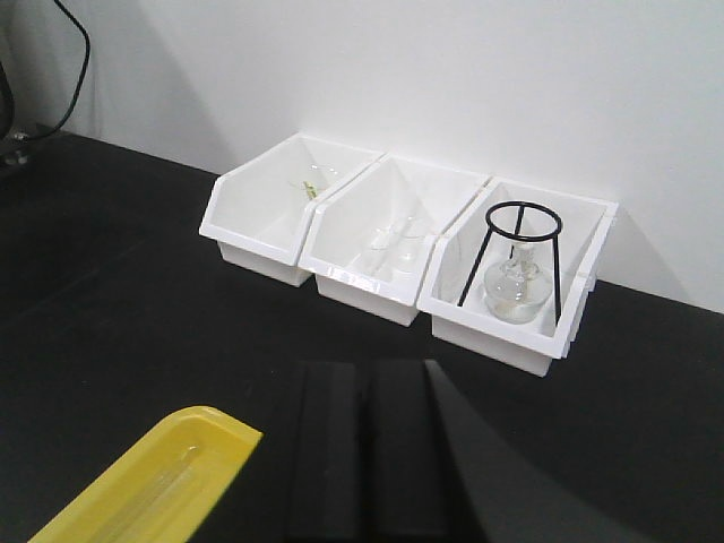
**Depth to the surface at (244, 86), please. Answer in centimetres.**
88.4

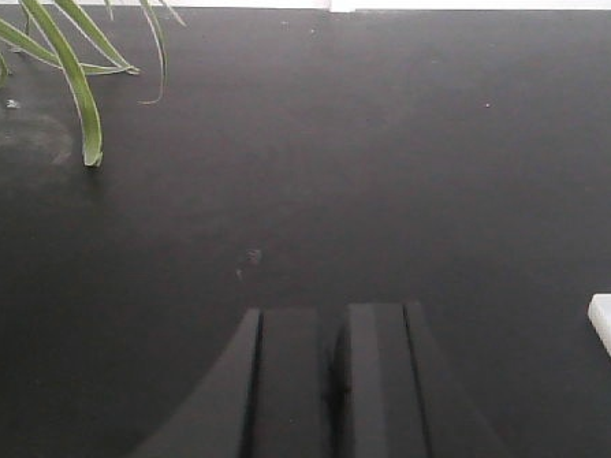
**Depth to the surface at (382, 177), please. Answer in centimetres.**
46.7

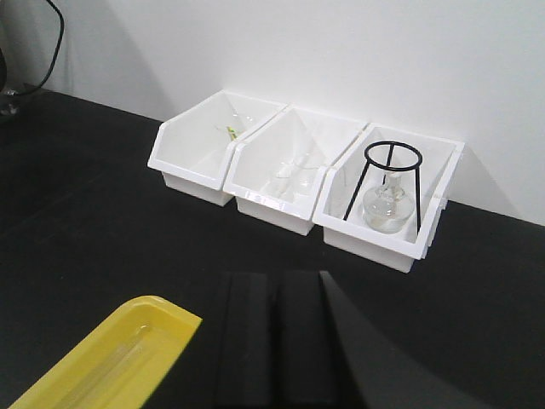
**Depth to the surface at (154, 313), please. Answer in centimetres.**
52.1

